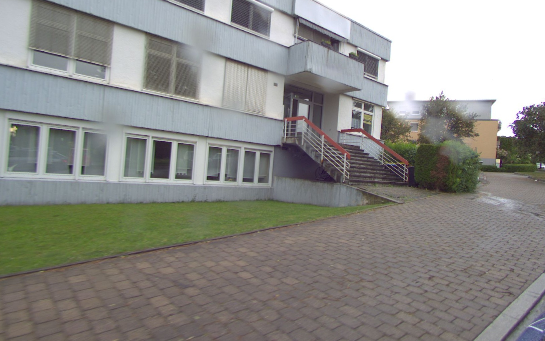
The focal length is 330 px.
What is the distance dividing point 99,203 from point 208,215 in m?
4.35

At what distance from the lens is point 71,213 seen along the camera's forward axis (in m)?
7.92

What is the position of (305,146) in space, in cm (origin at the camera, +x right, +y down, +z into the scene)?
(142, -98, 1407)

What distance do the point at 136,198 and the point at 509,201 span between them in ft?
43.4

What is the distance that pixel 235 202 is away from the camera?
12769mm

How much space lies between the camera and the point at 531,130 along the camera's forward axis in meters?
26.6

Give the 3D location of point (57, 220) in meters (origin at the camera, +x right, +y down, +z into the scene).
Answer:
(-4.55, 1.02, 7.03)

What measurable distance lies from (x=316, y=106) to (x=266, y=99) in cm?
531

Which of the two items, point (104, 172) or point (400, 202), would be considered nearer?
point (400, 202)

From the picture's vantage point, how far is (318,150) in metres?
13.6

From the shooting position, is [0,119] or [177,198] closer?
[0,119]

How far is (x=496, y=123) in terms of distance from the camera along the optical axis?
48.3m

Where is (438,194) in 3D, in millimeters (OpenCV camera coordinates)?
(6303, 873, 12545)

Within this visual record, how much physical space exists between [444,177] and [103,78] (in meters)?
13.3

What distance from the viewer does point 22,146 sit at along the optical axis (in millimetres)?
9741

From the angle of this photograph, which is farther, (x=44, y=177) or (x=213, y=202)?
(x=213, y=202)

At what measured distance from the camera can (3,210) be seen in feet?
26.9

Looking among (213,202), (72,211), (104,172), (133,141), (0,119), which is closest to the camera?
(72,211)

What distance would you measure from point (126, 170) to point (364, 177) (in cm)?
893

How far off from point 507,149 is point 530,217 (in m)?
54.3

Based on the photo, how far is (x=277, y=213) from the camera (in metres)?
9.09

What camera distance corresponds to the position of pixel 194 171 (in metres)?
12.9

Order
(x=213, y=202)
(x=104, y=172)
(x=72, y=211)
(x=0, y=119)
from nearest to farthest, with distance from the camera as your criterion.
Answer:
(x=72, y=211) → (x=0, y=119) → (x=104, y=172) → (x=213, y=202)
